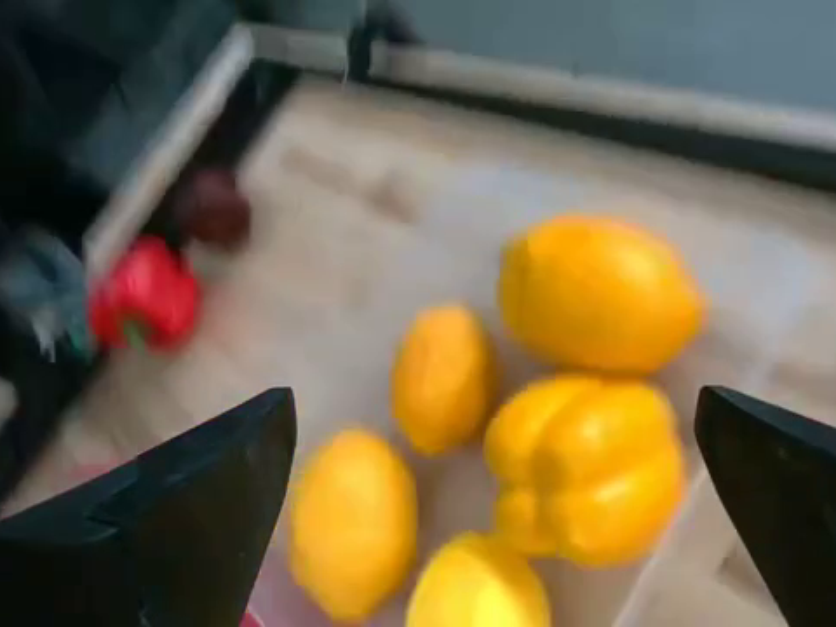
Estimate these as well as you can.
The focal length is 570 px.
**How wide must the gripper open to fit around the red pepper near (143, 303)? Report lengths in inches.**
2.9 in

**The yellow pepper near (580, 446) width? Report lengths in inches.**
2.8 in

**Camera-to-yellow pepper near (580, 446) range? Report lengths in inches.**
8.1 in

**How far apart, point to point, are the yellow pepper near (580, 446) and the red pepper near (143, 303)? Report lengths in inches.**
14.9 in

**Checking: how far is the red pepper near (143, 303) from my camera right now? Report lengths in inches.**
17.3 in

